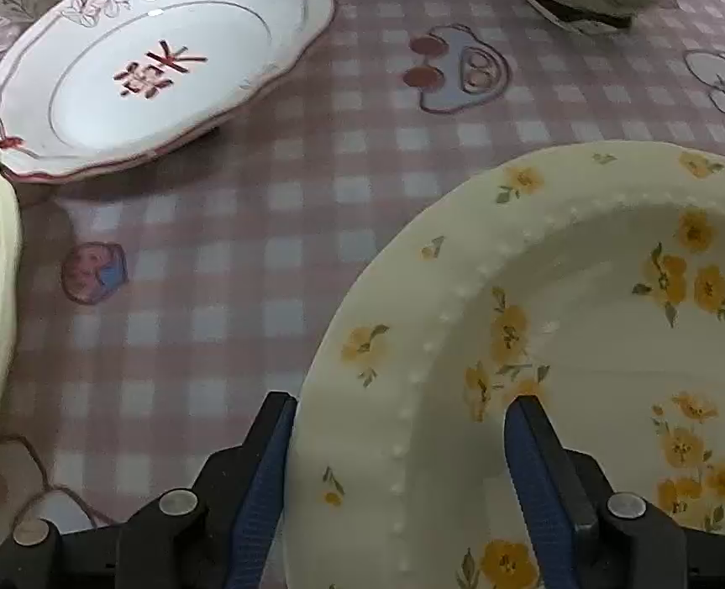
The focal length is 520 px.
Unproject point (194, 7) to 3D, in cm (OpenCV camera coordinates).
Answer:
(-9.5, -15.4, 24.0)

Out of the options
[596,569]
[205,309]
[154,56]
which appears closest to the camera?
[596,569]

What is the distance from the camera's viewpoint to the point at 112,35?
0.234m

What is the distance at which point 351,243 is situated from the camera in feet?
0.561

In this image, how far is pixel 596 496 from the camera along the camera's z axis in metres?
0.078

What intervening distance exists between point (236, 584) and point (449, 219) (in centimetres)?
10.2

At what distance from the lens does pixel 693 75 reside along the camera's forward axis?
0.210 m

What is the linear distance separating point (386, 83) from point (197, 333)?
13.1 cm

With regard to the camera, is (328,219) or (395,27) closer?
(328,219)

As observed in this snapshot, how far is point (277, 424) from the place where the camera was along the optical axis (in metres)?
0.106

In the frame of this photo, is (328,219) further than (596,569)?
Yes

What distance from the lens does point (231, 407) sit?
14.7 cm

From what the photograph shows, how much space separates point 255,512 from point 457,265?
7.7 centimetres

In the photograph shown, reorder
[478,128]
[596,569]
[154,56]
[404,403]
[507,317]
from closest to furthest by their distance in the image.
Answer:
[596,569], [404,403], [507,317], [478,128], [154,56]

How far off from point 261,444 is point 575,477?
2.37 inches

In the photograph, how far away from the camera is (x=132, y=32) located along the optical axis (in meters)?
0.235

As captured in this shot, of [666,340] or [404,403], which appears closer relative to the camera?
[404,403]

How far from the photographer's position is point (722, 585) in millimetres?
58

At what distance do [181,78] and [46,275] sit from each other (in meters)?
0.106

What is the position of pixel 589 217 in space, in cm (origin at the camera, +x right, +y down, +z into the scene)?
(6.3, -2.1, 13.3)

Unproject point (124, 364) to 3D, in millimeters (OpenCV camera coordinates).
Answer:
(-78, 23, 155)

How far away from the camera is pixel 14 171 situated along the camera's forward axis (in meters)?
0.157

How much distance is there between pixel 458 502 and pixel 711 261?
108 millimetres
